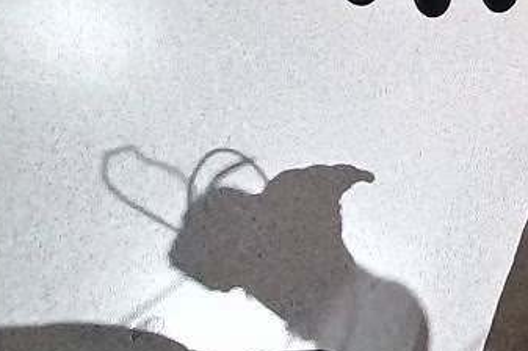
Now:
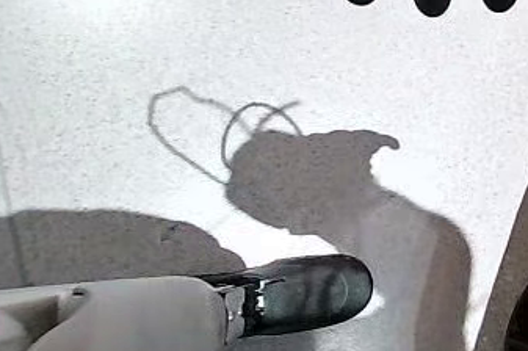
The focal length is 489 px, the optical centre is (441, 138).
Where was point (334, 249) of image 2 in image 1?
[310, 342]
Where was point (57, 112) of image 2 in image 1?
[35, 201]
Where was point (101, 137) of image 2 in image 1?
[78, 227]
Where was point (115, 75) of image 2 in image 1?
[98, 164]
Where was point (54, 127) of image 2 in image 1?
[30, 217]
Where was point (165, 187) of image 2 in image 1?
[140, 278]
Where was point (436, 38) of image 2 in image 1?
[421, 124]
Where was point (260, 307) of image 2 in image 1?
out of view
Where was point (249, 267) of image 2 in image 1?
out of view
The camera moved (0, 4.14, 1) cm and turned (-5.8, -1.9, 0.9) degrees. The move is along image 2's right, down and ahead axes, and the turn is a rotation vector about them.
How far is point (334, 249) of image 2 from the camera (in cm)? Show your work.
Match in image 1: (310, 342)
Lens distortion: small
Corrected for the turn = (310, 342) rotated by (5.8, 1.9, -0.9) degrees = (334, 286)
Parallax in y = 286 - 249 = 37 px
Pixels from centre = 286 - 138 = 148 px
Depth = (focal length * move down - pixels from centre * move ahead) / parallax = (489 * 4.14 - 148 * 1) / 37 = (2024.46 - 148) / 37 = 1876.46 / 37 = 50.7 cm
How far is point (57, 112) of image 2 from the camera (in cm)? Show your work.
Match in image 1: (35, 201)
Lens distortion: small
Corrected for the turn = (35, 201) rotated by (5.8, 1.9, -0.9) degrees = (65, 156)
Parallax in y = 156 - 112 = 44 px
Pixels from centre = 156 - 138 = 18 px
Depth = (focal length * move down - pixels from centre * move ahead) / parallax = (489 * 4.14 - 18 * 1) / 44 = (2024.46 - 18) / 44 = 2006.46 / 44 = 45.6 cm
